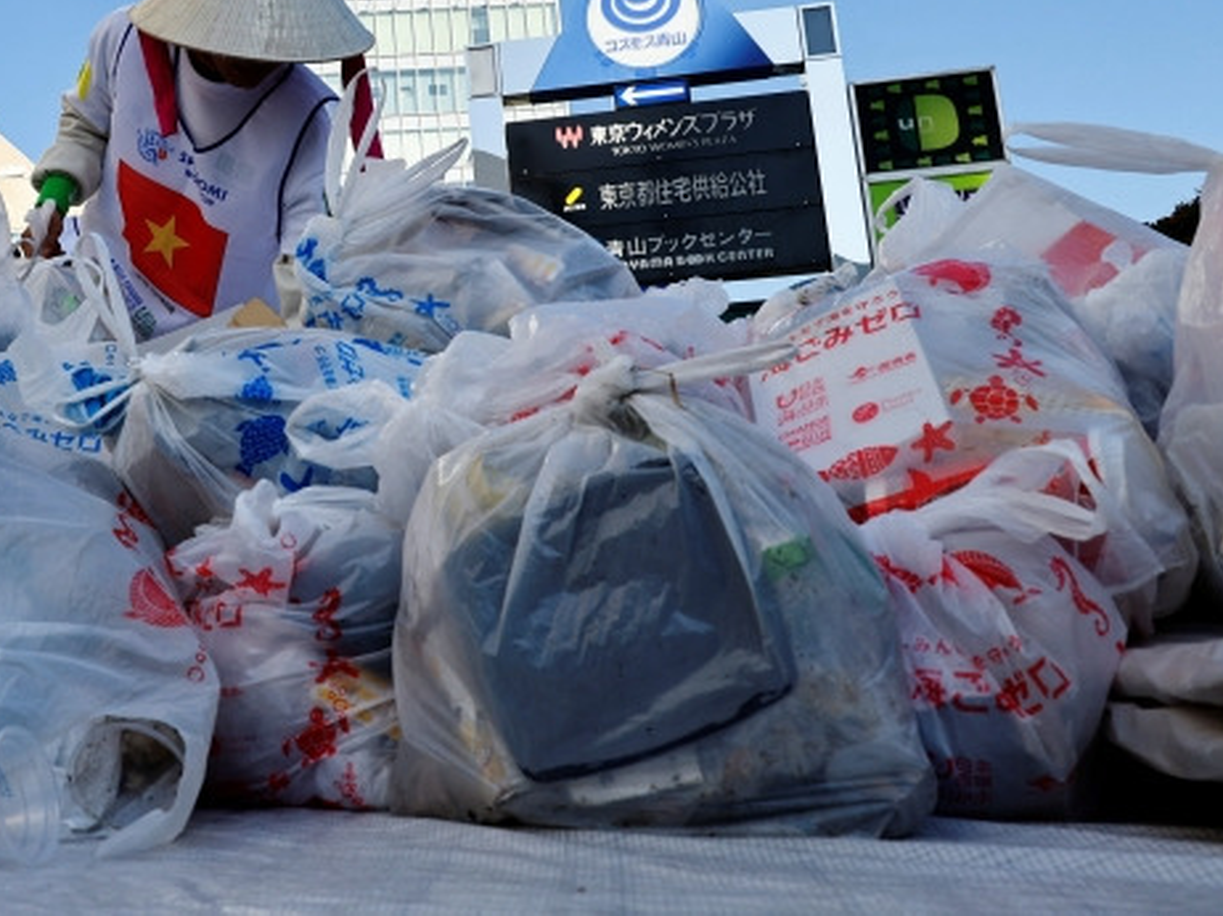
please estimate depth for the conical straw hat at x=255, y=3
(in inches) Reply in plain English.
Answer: The z-distance from the camera to the conical straw hat at x=255, y=3 is 147.9 in.
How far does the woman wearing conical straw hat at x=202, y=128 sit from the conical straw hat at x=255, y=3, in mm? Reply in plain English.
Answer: A string stretched from the conical straw hat at x=255, y=3 to the woman wearing conical straw hat at x=202, y=128 would measure 262 mm.
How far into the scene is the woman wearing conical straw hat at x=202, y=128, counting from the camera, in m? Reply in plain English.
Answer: The camera sees the woman wearing conical straw hat at x=202, y=128 at a depth of 3.907 m.
